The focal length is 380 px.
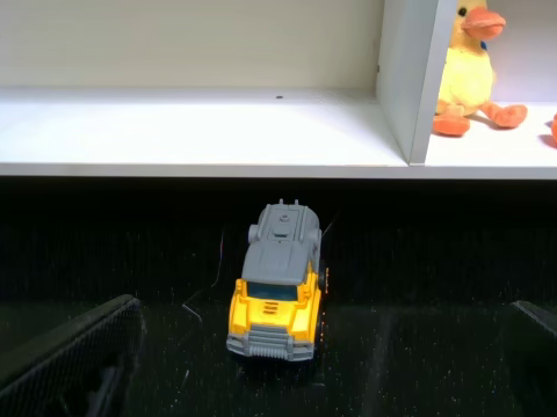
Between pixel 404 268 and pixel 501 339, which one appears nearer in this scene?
pixel 501 339

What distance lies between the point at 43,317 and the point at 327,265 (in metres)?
0.230

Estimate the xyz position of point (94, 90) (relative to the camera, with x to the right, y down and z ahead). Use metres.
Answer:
(-0.218, -0.140, 0.459)

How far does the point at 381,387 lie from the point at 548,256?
225 mm

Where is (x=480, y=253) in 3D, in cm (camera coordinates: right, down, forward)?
(19.3, 4.2, 34.6)

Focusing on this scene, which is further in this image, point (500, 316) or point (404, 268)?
point (404, 268)

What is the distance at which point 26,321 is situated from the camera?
0.963 feet

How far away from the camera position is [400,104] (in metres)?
0.322

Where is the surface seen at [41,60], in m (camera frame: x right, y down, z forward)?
(-0.282, -0.176, 0.461)

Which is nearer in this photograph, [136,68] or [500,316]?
[500,316]

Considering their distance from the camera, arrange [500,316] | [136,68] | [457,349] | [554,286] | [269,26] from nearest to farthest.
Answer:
[457,349], [500,316], [554,286], [269,26], [136,68]

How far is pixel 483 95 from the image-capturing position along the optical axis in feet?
1.074

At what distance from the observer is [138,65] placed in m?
0.456

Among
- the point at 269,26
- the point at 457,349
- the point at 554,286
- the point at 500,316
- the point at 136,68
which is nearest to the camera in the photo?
the point at 457,349

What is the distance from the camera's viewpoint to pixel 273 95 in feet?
1.422

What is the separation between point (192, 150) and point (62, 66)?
26.9 cm

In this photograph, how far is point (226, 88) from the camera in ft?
1.496

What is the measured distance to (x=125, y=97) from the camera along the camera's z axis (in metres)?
0.436

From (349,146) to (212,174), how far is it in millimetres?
117

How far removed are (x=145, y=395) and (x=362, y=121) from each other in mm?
292

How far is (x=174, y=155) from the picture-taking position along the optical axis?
0.308 meters

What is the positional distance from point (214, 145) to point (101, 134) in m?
0.109

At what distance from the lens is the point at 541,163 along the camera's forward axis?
0.912 ft
